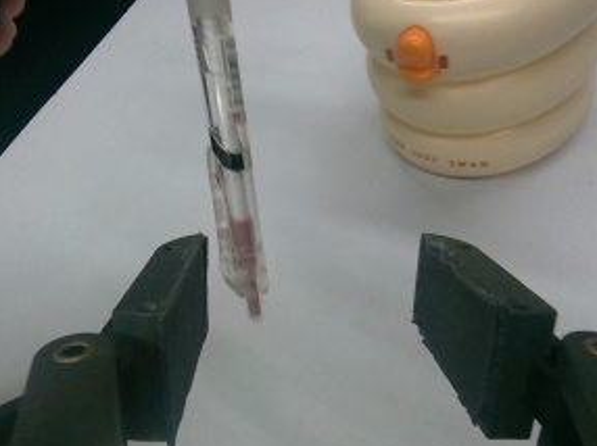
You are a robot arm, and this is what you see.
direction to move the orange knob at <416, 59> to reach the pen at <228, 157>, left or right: left
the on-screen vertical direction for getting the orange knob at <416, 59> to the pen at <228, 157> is down
